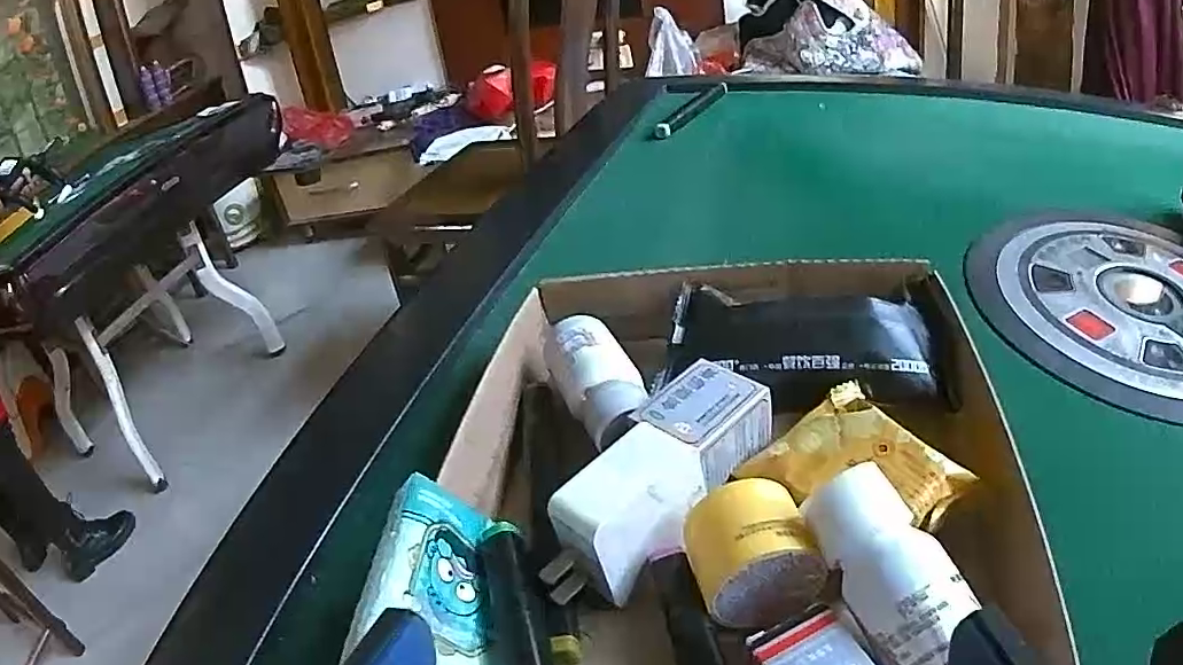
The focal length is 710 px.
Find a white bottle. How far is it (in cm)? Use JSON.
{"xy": [909, 597], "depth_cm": 18.7}
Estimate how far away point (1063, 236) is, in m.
0.419
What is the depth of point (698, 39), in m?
2.055
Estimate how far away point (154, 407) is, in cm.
172.1
